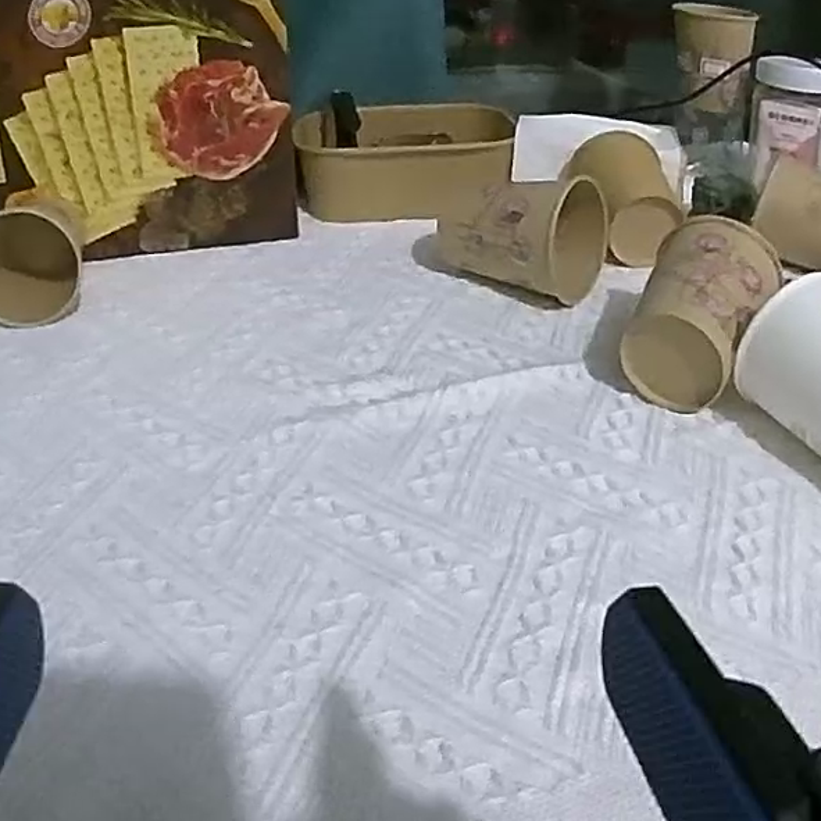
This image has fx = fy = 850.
**If this photo were printed on thin paper, held up to a light and viewed from the back, on which side would the brown cup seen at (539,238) be: left or right?**
Left.

**Does the brown cup appear somewhere other than right of the photo's centre?**
No.

